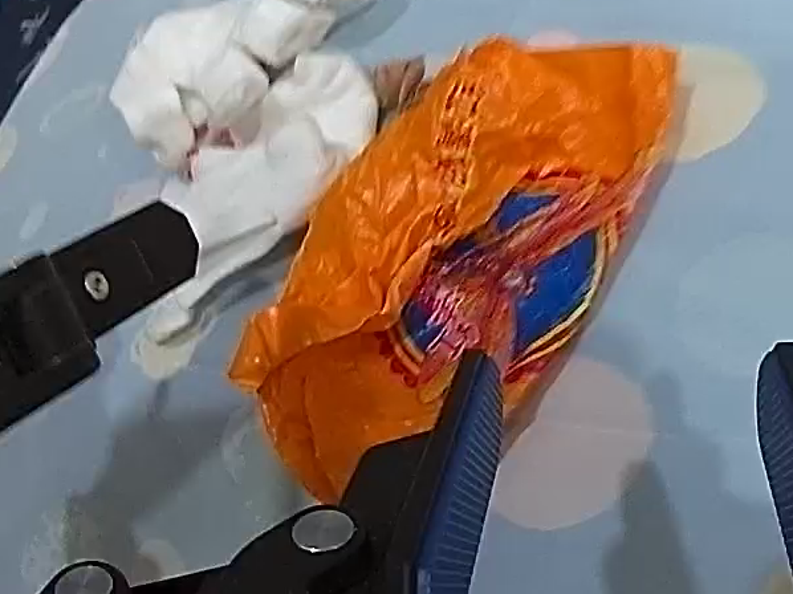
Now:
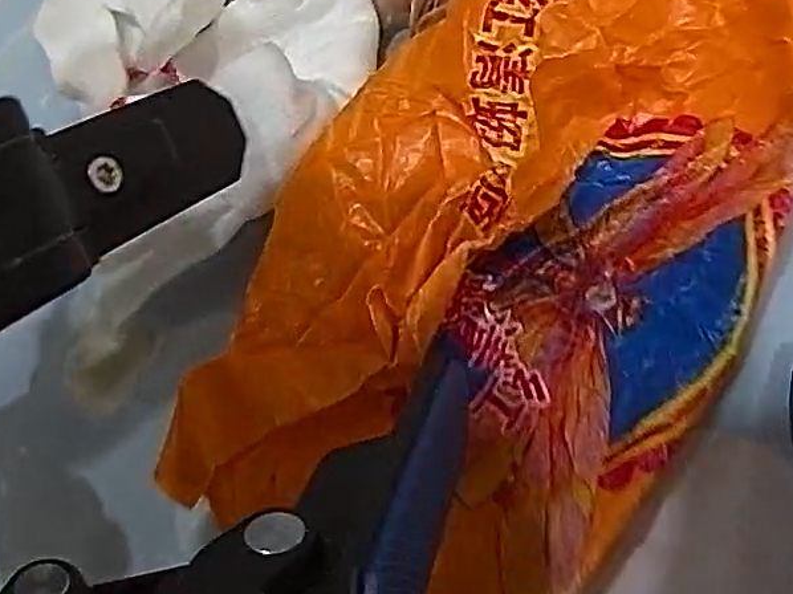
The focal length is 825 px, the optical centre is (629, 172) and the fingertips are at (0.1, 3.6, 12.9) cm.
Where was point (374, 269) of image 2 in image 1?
[372, 260]
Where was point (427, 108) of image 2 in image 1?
[408, 160]
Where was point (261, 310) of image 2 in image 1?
[297, 286]
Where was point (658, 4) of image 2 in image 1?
[556, 97]
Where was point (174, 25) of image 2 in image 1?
[236, 101]
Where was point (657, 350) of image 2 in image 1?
[543, 307]
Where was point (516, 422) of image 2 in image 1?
[456, 355]
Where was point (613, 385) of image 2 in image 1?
[516, 329]
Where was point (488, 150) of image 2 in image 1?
[446, 187]
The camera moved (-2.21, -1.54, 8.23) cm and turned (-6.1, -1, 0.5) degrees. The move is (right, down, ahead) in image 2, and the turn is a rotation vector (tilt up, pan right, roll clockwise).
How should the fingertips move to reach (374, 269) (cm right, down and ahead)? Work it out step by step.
Match in image 1: (372, 260)
Lens distortion: small
Without the rotation = (372, 260) rotated by (6.1, 1, -0.5) degrees = (390, 174)
Parallax in y = 174 − 269 = -95 px
Pixels from centre = 174 − 172 = 2 px
Depth = (focal length × move down − pixels from centre × move ahead) / parallax = (825 × (-1.54) − 2 × 8.23) / (-95) = (-1270.5 − 16.46) / (-95) = -1286.96 / (-95) = 13.5 cm
Right of the camera ≈ -4.4 cm
Down from the camera ≈ 1.7 cm
From the fingertips = (right, down, depth) − fingertips = (-4.4, 1.7, 13.5) − (0.1, 3.6, 12.9) = (-4.5, -1.9, 0.6) cm
Between the fingers? maybe
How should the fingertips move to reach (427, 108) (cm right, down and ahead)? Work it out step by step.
Match in image 1: (408, 160)
Lens distortion: small
Without the rotation = (408, 160) rotated by (6.1, 1, -0.5) degrees = (421, 74)
Parallax in y = 74 − 108 = -34 px
Pixels from centre = 74 − 172 = -98 px
Depth = (focal length × move down − pixels from centre × move ahead) / parallax = (825 × (-1.54) − (-98) × 8.23) / (-34) = (-1270.5 − (-806.54)) / (-34) = -463.96 / (-34) = 13.6 cm
Right of the camera = (x − centre x) × depth / focal length = (427 − 629) × 13.6 / 825 = -3.3 cm
Down from the camera = (y − centre y) × depth / focal length = (108 − 172) × 13.6 / 825 = -1.1 cm
From the fingertips = (right, down, depth) − fingertips = (-3.3, -1.1, 13.6) − (0.1, 3.6, 12.9) = (-3.4, -4.7, 0.7) cm
Between the fingers? no
